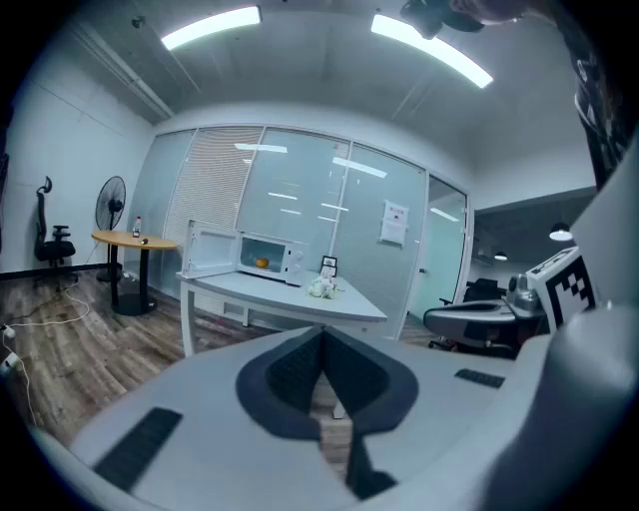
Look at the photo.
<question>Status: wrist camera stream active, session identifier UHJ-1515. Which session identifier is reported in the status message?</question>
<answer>The reported session identifier is UHJ-1515.</answer>
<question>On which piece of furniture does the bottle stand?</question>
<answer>On the round wooden-topped table</answer>
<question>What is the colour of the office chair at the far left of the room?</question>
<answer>Black</answer>
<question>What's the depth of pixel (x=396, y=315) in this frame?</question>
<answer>5.6 feet</answer>
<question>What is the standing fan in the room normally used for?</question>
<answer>It is normally used to circulate air and cool people in a room.</answer>
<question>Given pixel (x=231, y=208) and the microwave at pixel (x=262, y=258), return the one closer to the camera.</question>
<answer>The microwave at pixel (x=262, y=258)</answer>
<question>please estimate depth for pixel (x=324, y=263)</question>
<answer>5.1 feet</answer>
